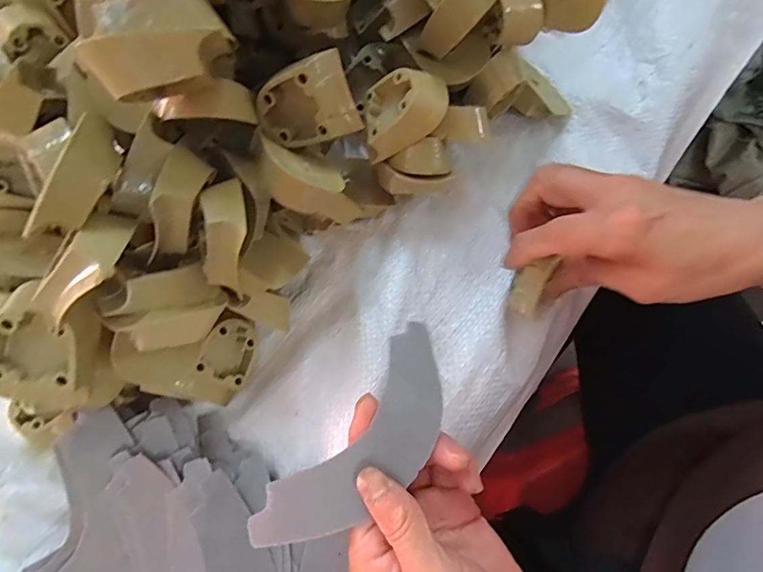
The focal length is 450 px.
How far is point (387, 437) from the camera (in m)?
0.211
